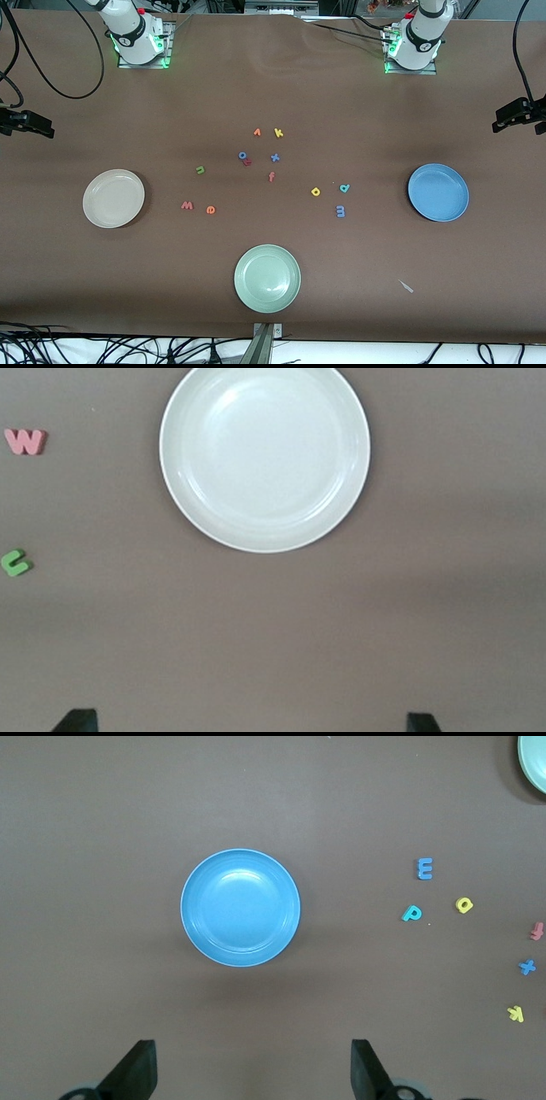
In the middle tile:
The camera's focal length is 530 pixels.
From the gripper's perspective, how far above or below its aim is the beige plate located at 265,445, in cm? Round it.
Up by 10 cm

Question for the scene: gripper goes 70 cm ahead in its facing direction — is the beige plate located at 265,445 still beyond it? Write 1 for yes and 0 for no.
0

